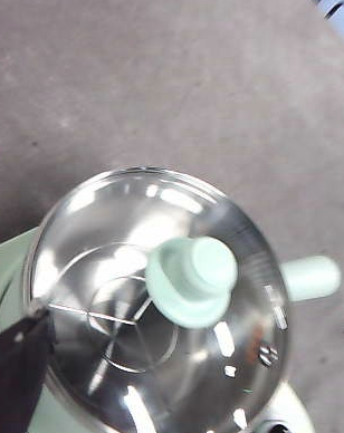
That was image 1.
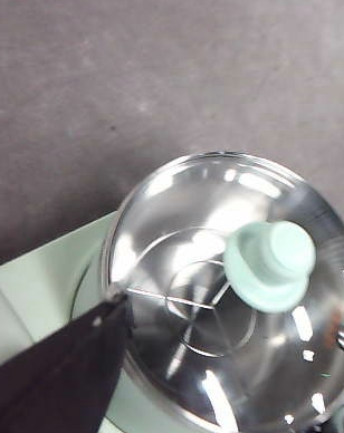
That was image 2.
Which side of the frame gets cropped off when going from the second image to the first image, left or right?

left

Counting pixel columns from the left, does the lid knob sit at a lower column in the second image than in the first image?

no

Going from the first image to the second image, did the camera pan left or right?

left

